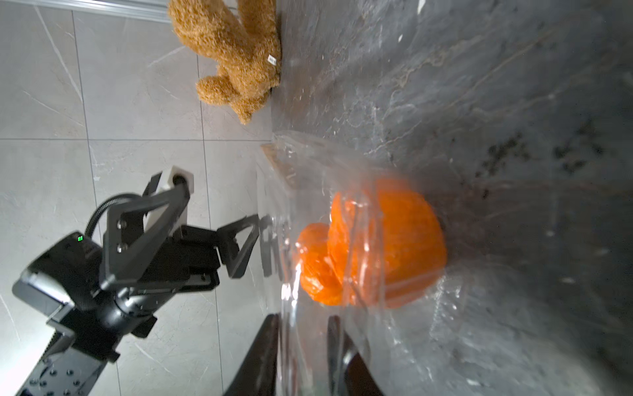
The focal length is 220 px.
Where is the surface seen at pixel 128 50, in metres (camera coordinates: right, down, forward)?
(-0.416, -0.325, 0.521)

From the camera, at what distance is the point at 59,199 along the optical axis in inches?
20.01

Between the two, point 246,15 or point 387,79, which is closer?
point 387,79

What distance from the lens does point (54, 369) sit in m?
0.22

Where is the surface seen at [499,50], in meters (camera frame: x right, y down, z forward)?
(0.069, -0.049, 0.079)

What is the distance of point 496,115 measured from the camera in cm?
8.1

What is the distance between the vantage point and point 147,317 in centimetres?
24.7

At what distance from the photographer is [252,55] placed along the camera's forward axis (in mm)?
372

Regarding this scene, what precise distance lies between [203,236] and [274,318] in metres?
0.21

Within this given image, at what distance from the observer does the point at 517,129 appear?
75 millimetres

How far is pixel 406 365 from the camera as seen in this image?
0.442 ft

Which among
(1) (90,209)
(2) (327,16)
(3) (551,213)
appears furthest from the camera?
(1) (90,209)

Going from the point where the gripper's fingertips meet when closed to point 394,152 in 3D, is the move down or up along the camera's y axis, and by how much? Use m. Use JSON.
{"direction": "up", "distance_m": 0.077}

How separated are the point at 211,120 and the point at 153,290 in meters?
0.48

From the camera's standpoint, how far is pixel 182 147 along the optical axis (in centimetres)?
56.9

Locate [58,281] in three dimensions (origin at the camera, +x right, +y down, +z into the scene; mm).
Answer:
(-233, 73, 209)

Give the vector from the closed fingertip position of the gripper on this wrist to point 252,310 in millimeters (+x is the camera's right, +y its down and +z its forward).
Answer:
(-156, 259, 564)

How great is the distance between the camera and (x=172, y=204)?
6.92 inches

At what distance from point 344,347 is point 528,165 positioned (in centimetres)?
8.2

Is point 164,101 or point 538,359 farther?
point 164,101

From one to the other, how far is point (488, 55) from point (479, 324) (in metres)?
0.10

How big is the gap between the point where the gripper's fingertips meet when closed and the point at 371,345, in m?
0.08

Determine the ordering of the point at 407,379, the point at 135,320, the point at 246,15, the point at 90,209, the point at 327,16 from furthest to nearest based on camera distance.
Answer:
1. the point at 90,209
2. the point at 246,15
3. the point at 135,320
4. the point at 327,16
5. the point at 407,379

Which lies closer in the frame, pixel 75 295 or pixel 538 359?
pixel 538 359

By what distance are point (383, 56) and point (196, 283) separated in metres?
0.26

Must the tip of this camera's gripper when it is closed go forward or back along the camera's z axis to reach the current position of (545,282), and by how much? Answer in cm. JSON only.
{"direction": "back", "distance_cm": 2.4}
